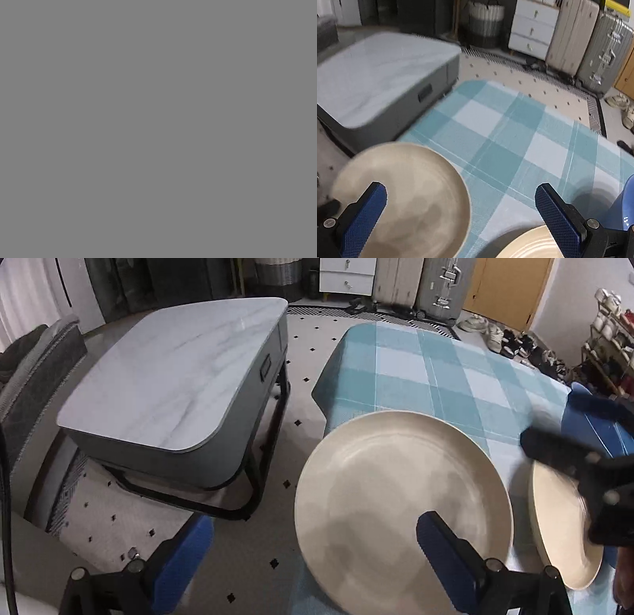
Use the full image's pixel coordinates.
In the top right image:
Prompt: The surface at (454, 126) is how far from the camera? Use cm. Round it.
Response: 33

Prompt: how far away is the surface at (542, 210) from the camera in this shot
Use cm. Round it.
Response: 10

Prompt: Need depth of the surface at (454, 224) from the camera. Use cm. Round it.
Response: 21

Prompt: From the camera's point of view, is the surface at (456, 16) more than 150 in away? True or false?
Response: false

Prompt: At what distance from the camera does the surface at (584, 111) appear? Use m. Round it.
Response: 1.19

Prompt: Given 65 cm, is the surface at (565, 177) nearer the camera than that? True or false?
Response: true

